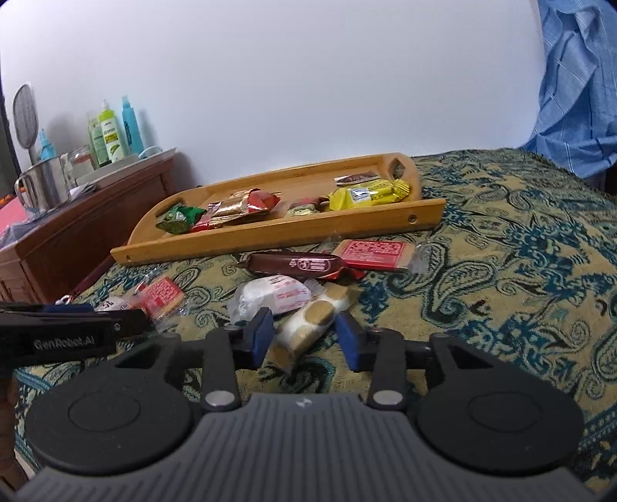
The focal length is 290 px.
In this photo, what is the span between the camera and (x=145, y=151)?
2.170ft

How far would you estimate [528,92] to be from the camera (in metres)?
0.495

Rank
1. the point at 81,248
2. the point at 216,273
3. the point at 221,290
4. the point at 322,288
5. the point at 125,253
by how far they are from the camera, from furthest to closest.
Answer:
the point at 81,248 > the point at 125,253 > the point at 216,273 > the point at 221,290 > the point at 322,288

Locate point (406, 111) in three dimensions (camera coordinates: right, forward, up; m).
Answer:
(0.236, 0.592, 0.317)

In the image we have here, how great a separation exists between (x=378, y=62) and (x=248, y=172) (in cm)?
42.7

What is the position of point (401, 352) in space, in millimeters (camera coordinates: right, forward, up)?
(28, 79, -32)

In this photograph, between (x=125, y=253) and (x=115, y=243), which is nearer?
(x=125, y=253)

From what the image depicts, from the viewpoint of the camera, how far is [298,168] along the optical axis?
1.581 feet

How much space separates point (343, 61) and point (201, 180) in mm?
488

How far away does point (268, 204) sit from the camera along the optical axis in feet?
1.045

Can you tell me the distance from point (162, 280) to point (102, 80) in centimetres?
84.4

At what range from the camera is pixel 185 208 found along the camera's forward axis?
1.154ft

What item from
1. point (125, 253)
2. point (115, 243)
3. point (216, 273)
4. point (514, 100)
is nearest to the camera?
point (216, 273)

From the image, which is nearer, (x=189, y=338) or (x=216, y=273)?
(x=189, y=338)

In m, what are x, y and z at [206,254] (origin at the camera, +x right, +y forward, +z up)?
(-0.104, 0.289, -0.008)

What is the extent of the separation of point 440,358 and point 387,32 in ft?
2.284

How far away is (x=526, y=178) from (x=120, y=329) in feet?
1.639

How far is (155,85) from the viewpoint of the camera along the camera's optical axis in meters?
0.631

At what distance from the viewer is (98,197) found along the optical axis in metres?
0.420

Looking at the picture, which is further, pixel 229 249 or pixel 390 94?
pixel 390 94

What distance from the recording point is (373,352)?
0.090 meters

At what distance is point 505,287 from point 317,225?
0.537ft

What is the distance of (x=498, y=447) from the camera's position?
0.115 ft
